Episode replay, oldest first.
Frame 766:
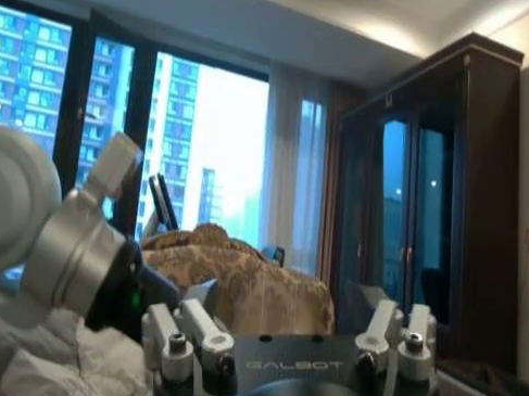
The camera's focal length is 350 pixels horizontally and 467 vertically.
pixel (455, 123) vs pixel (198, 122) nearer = pixel (455, 123)
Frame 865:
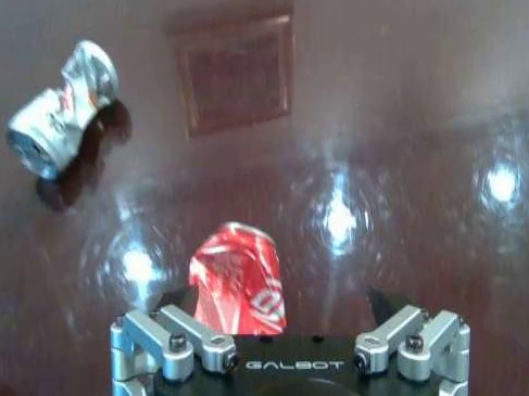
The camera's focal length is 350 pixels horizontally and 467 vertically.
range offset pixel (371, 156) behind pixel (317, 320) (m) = 0.08
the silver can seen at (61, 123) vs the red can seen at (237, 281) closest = red can
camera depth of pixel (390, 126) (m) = 0.37
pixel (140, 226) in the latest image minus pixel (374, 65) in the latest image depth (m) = -0.10
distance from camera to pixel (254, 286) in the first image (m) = 1.32
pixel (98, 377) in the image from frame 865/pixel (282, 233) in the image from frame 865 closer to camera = pixel (98, 377) in the image from frame 865
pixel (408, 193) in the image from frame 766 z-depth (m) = 2.39
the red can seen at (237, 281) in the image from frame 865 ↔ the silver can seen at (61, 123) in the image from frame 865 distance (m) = 0.22
